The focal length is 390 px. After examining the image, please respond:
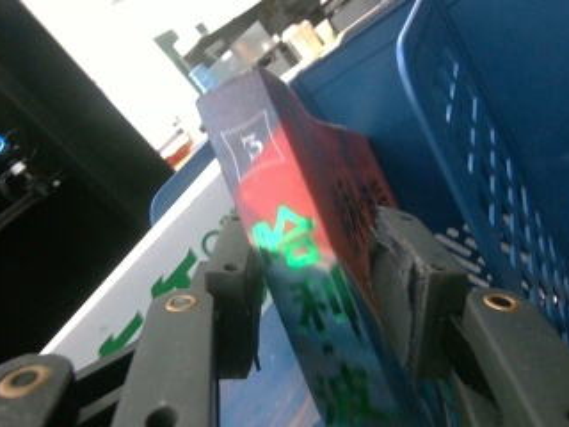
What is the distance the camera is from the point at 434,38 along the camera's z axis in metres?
0.154

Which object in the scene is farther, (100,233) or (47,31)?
(100,233)

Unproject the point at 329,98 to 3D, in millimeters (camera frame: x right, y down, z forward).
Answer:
(26, -65, 220)

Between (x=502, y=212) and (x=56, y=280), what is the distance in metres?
1.464

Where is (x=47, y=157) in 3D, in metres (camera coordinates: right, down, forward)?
(-0.863, -0.204, 1.393)

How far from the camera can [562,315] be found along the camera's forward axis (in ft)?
0.595

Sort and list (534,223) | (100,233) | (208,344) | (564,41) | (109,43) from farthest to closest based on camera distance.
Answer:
(109,43)
(100,233)
(534,223)
(564,41)
(208,344)

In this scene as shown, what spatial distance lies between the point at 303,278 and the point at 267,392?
0.155m

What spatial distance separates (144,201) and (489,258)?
1532mm

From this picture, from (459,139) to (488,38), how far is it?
0.229 feet

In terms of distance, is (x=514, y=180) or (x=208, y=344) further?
(x=514, y=180)

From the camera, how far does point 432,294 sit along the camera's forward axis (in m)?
0.073

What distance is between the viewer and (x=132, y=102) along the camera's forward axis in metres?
3.895

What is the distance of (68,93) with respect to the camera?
1.353 m

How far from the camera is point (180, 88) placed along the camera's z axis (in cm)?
437.4

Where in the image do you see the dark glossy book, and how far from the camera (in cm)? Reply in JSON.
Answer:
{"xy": [306, 205], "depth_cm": 8.4}

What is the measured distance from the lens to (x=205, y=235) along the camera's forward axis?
212mm

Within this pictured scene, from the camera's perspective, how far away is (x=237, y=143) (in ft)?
0.290
